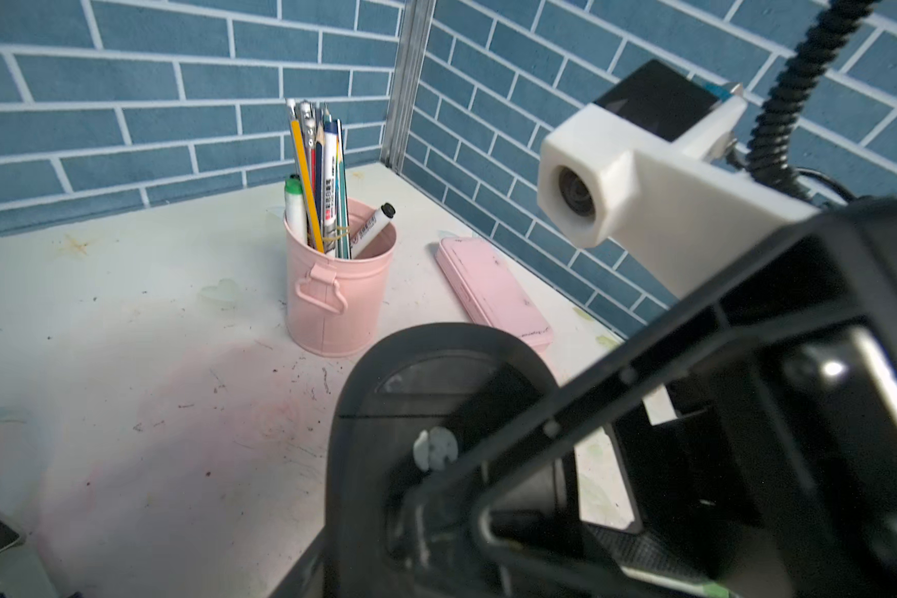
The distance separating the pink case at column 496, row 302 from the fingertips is 354 millimetres.
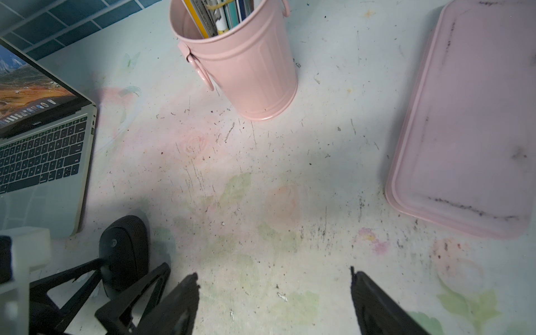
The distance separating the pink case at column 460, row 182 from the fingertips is 166 millimetres.
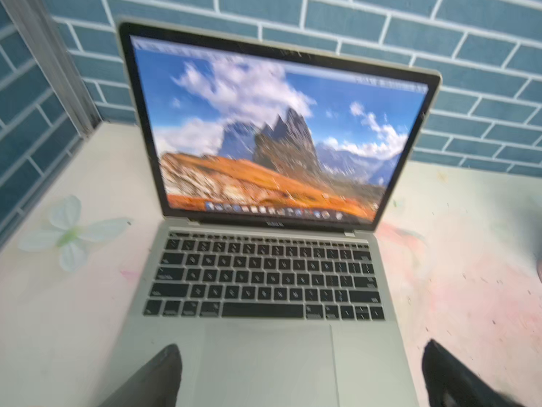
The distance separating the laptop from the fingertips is 218 millimetres.
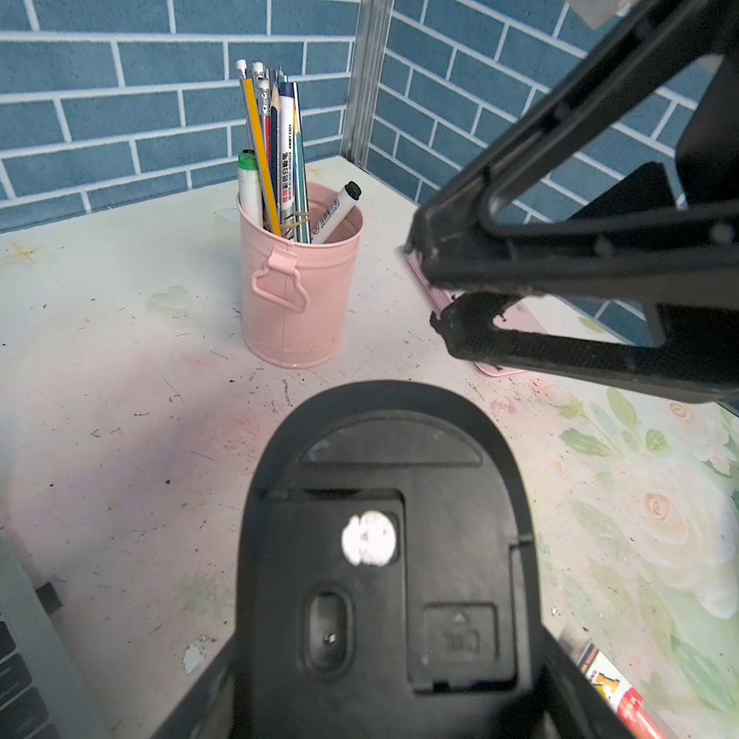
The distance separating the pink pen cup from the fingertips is 243 millimetres.
